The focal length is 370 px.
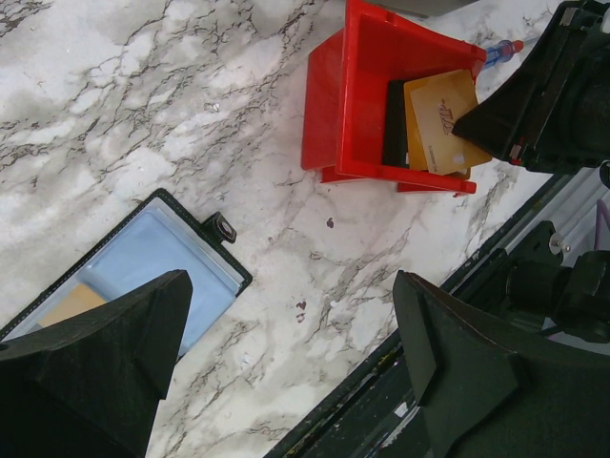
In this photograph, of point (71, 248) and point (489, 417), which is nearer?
point (489, 417)

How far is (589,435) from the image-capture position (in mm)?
53

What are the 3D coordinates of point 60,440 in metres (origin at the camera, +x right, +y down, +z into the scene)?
(-0.049, 0.041, 0.073)

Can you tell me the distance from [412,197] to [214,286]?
22.2 cm

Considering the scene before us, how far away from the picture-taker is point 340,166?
0.254m

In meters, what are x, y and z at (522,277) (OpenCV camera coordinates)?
(0.256, 0.052, 0.443)

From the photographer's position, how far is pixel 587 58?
0.711 ft

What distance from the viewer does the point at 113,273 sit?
10.12 inches

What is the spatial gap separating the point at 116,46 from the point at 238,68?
8.7cm

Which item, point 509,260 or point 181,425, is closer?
point 181,425

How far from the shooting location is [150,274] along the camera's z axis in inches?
10.56

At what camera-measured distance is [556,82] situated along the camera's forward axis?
0.731 ft

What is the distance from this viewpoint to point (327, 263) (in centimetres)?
34.9

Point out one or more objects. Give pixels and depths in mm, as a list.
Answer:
- flat black card holder (167, 258): 273 mm
- marble tabletop (143, 95): 267 mm
- thin orange-gold card (71, 303): 248 mm
- red plastic bin (334, 105): 279 mm

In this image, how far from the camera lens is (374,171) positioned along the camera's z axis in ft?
0.878

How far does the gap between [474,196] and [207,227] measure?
311 millimetres

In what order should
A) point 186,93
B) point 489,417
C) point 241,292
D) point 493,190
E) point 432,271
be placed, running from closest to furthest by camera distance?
1. point 489,417
2. point 186,93
3. point 241,292
4. point 432,271
5. point 493,190

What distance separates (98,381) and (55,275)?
0.205 metres
